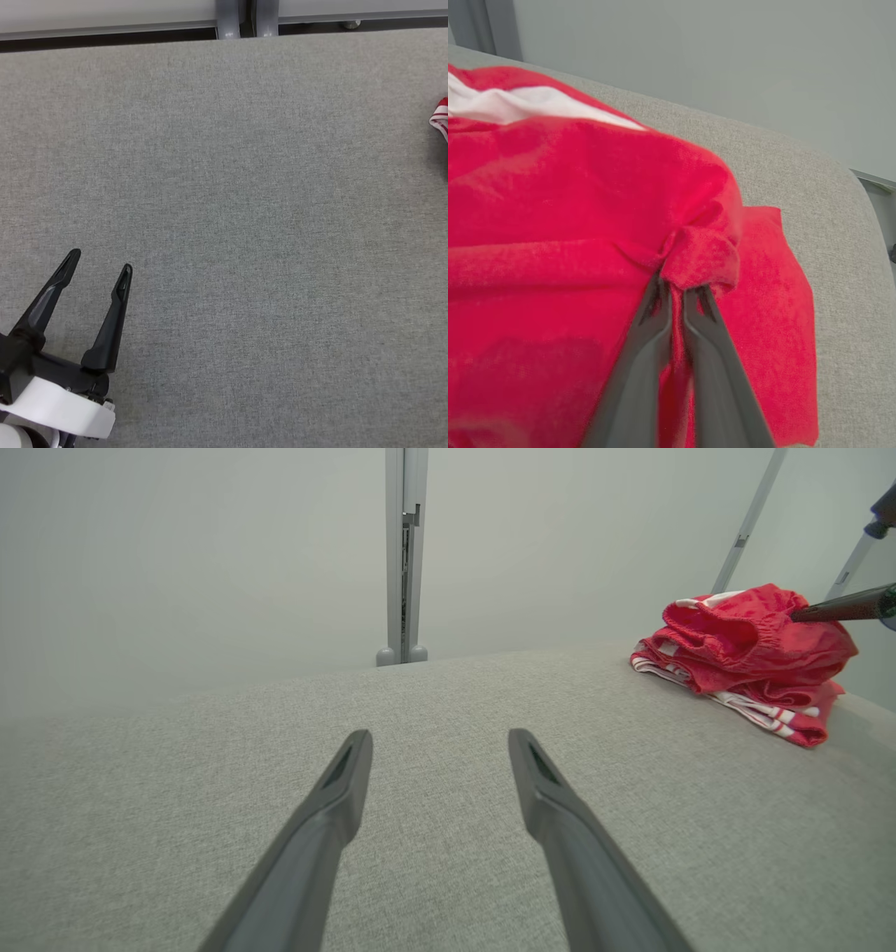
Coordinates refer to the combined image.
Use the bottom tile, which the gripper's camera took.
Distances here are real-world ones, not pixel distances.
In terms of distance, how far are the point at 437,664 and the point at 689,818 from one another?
0.27m

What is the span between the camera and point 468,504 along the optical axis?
62.4 cm

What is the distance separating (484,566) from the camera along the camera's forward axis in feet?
2.32

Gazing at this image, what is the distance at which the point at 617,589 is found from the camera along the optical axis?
2.924 ft

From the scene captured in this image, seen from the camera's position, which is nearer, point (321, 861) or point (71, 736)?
point (321, 861)

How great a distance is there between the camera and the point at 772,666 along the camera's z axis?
0.30m

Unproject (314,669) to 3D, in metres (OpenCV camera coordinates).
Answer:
(-0.264, -0.091, 0.685)

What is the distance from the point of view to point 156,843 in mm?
173

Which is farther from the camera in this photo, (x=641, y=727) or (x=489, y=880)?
(x=641, y=727)

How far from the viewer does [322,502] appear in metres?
0.54

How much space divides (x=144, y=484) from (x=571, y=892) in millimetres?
669

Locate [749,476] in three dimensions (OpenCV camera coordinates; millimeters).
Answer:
(809, -633, 854)

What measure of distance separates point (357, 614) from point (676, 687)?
21.28 inches

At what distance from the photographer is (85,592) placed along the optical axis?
0.48 metres

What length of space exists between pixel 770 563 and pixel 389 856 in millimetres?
1399

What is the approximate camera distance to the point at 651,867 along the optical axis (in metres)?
0.18

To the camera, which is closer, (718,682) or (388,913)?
(388,913)
